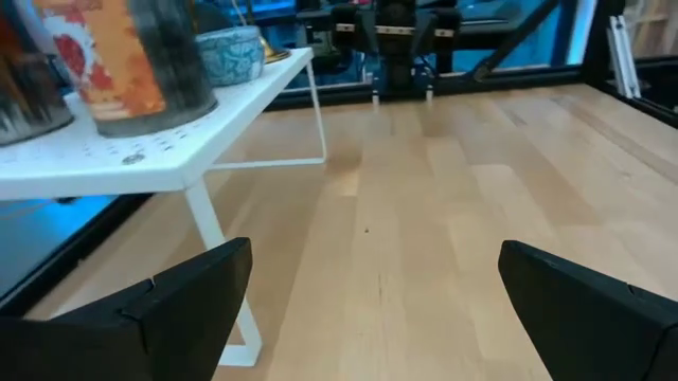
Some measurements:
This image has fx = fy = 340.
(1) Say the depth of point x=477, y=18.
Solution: 106.1 centimeters.
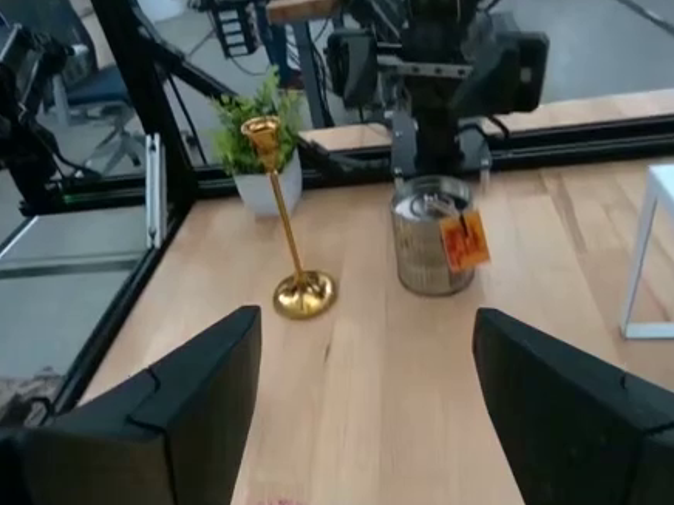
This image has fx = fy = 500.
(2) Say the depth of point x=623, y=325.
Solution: 40.8 centimeters.
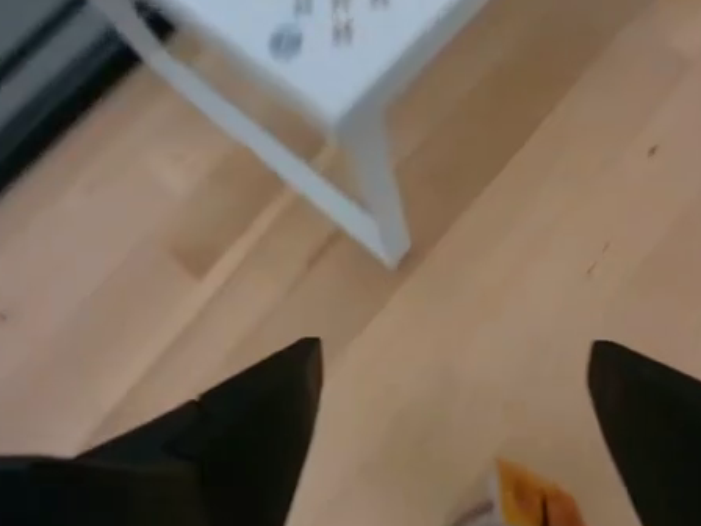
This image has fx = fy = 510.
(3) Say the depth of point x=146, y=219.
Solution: 32.4 centimeters.
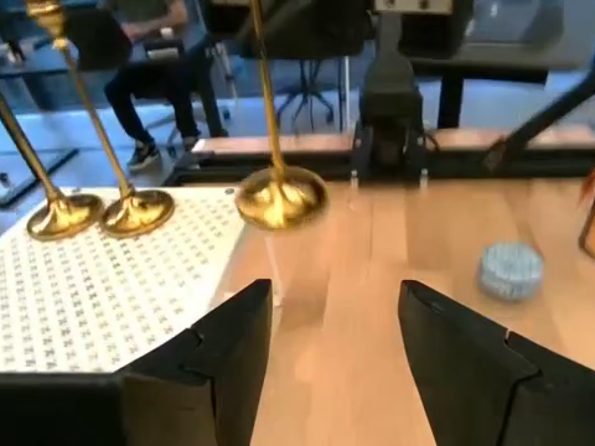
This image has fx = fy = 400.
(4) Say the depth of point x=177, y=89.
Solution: 217.7 centimeters.
